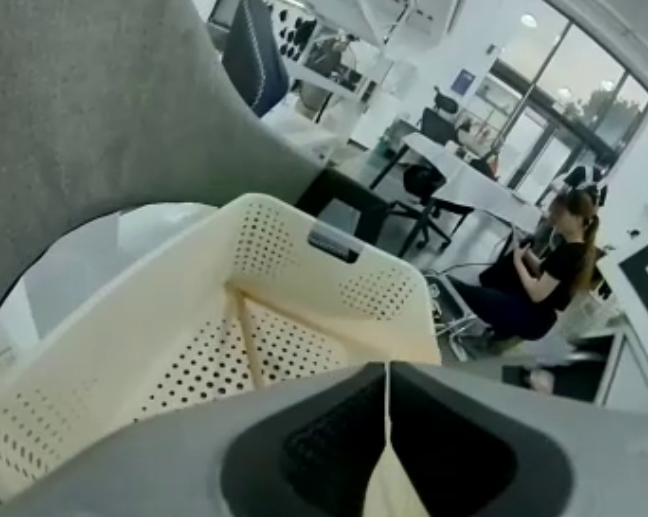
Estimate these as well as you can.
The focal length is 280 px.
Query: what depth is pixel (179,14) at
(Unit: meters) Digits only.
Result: 0.23
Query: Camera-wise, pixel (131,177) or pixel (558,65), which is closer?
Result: pixel (131,177)
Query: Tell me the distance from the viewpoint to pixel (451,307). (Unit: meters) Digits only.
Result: 1.31
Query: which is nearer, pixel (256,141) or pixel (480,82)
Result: pixel (256,141)
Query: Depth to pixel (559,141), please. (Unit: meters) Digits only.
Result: 3.94
